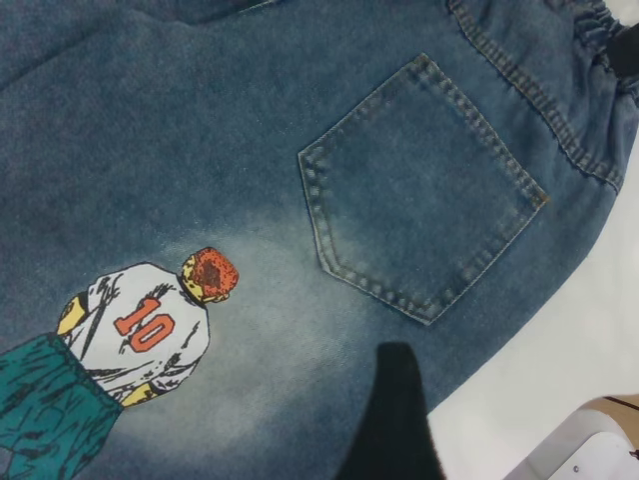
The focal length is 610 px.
depth reading for the spot at (57, 222) - 26.0 centimetres
the spot at (394, 84) distance to camera - 32.8 centimetres
farther of the spot at (280, 433) and the spot at (538, 137) - The spot at (538, 137)
